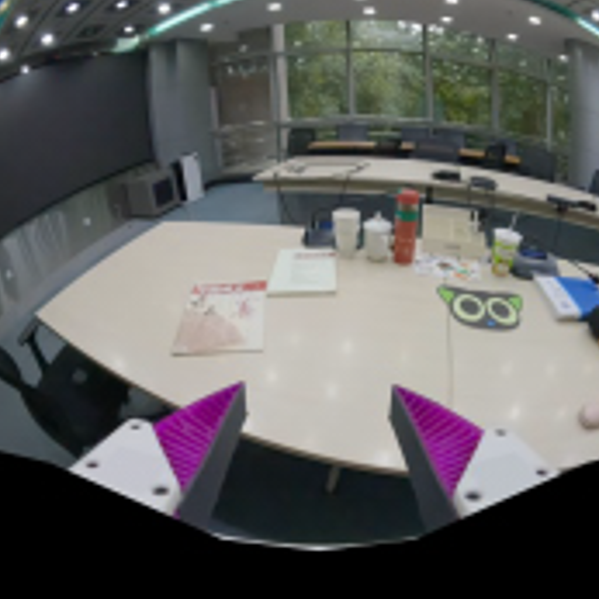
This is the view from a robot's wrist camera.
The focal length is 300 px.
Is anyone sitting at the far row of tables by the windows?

No, nobody is visible there.

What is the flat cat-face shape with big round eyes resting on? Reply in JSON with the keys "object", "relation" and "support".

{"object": "flat cat-face shape", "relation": "on", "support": "table"}

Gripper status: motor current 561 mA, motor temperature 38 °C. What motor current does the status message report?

561 mA

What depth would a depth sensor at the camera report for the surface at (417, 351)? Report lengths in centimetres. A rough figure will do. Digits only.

58

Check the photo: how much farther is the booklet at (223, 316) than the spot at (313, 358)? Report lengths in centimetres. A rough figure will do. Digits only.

13

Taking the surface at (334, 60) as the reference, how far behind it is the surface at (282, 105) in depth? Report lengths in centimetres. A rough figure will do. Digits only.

68

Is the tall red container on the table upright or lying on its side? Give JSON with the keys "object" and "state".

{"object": "tall red container", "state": "upright"}

